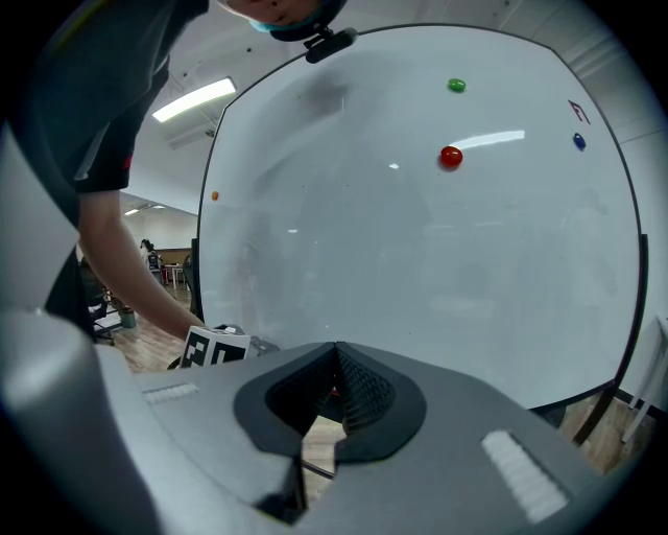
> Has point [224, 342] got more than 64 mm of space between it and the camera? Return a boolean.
True
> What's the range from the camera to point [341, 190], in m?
0.212 m.
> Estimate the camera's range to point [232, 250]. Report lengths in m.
0.331 m.
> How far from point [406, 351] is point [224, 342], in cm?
23.1 cm.
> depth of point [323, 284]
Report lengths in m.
0.232 m.
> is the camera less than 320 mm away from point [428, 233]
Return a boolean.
True
